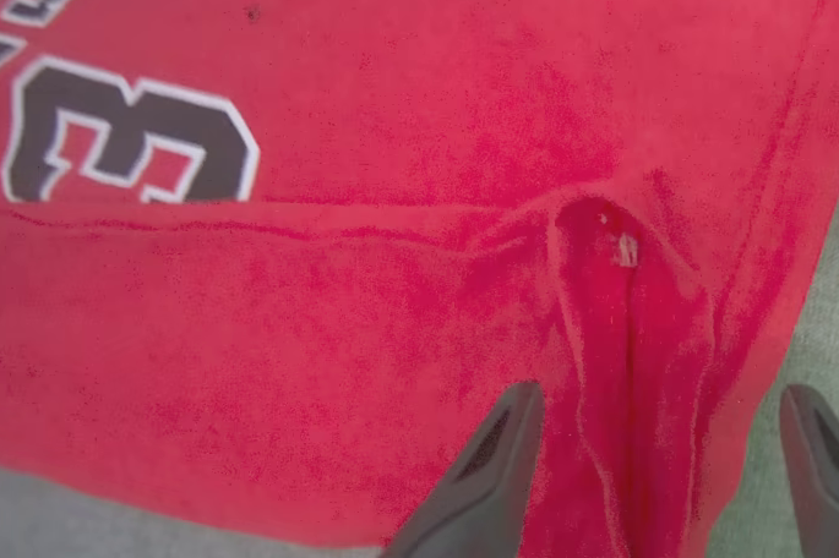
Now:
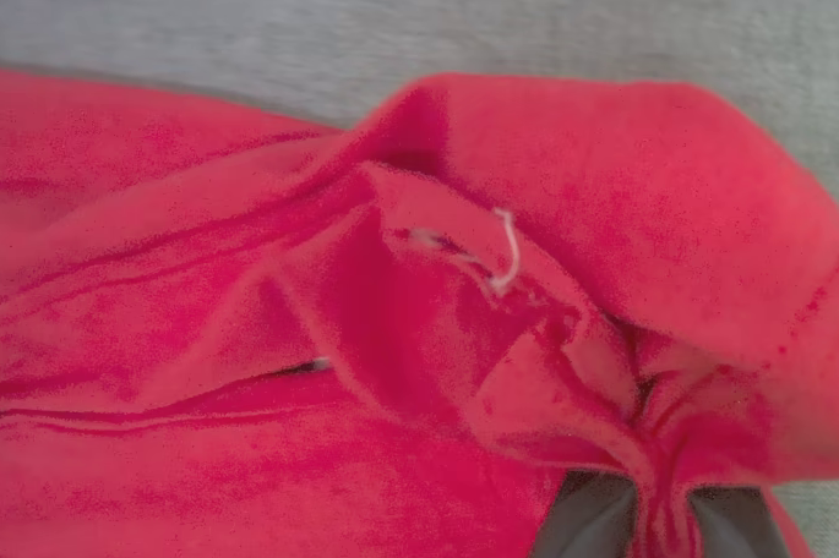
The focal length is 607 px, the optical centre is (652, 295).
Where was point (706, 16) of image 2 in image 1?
out of view
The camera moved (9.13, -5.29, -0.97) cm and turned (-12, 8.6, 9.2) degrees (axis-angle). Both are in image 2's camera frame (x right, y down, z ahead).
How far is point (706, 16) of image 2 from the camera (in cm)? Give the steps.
Same point in image 1: out of view, so can't triangulate
Depth ≈ 14.3 cm
